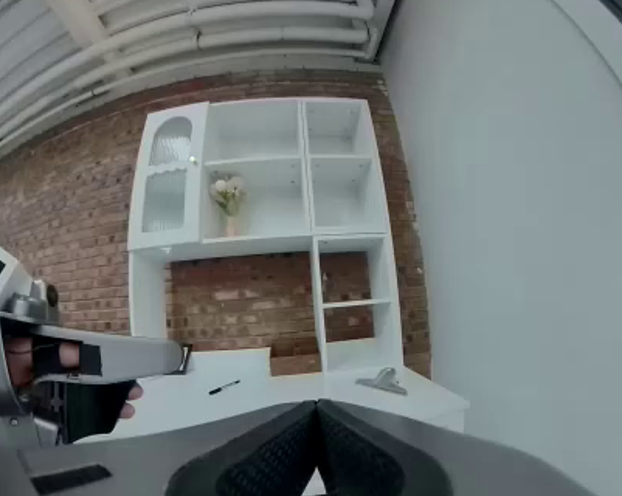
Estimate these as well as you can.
For point (371, 335) versus point (461, 109), closer to the camera is point (461, 109).
The actual distance between point (210, 202) and point (203, 217) is close to 10.3 cm.
The Euclidean distance from point (172, 360) to point (273, 400) measures 55.4 cm.
